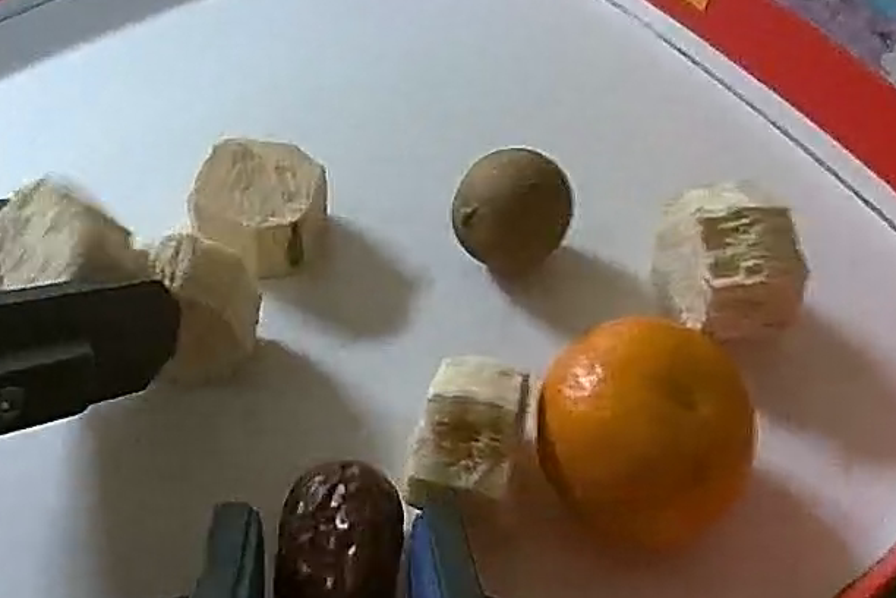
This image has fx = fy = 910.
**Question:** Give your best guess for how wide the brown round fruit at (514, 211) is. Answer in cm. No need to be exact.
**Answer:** I'd say 2 centimetres.

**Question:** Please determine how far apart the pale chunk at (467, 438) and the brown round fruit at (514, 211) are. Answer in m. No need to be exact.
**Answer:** Somewhere around 0.05 metres.

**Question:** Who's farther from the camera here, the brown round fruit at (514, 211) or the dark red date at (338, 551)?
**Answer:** It's the brown round fruit.

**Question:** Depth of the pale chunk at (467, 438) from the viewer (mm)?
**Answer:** Looks like 125 millimetres.

